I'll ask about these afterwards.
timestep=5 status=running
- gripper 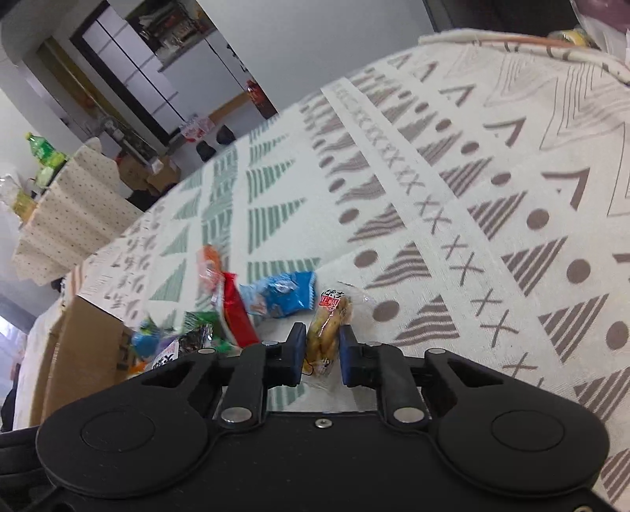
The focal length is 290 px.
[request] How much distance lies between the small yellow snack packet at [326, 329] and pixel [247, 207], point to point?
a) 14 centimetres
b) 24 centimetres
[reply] b
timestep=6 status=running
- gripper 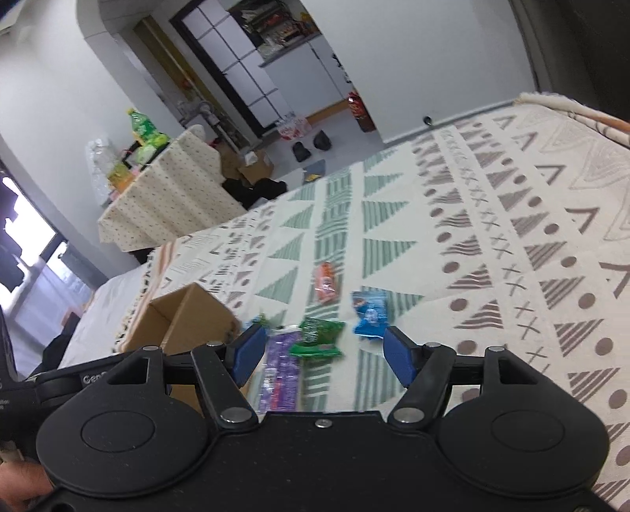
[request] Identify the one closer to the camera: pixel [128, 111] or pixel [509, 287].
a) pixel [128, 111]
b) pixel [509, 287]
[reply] b
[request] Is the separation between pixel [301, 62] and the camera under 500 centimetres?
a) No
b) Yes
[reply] b
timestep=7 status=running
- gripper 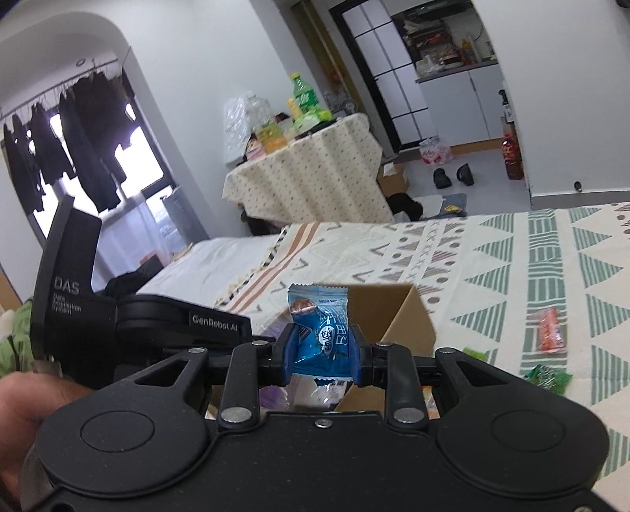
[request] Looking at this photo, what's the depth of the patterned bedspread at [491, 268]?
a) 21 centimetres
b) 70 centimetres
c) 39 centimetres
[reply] c
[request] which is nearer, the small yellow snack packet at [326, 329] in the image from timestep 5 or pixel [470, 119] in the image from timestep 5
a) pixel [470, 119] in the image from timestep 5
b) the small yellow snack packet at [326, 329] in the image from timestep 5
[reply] b
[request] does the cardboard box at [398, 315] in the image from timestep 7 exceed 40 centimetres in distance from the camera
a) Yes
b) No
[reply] b
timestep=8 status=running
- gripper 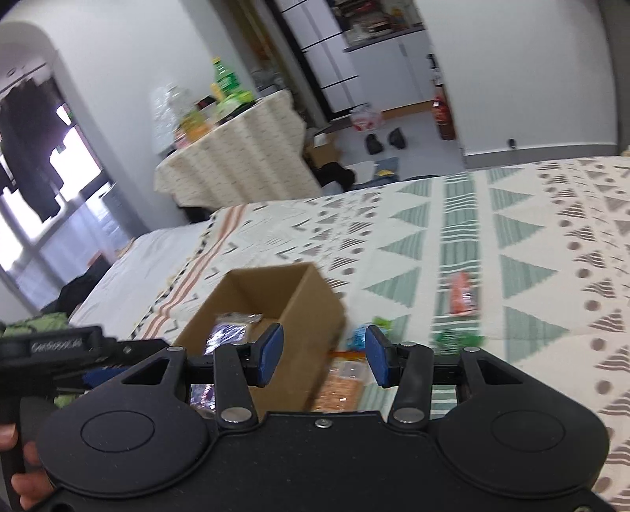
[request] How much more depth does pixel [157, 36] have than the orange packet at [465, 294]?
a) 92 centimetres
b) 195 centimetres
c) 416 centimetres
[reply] a
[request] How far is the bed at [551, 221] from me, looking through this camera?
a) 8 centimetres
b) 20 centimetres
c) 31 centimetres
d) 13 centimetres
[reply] c
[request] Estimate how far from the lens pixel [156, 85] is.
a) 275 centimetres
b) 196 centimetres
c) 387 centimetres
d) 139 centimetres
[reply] d
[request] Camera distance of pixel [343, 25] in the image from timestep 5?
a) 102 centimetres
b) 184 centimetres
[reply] a
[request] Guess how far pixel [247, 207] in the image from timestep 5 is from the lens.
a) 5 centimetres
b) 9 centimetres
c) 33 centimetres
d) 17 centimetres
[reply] c
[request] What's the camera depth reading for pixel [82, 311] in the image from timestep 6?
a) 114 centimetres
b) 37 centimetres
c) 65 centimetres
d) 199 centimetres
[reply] d
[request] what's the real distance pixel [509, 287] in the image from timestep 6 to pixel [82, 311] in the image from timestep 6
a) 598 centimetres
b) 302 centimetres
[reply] b
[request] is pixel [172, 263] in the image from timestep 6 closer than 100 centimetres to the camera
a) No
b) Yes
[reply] b
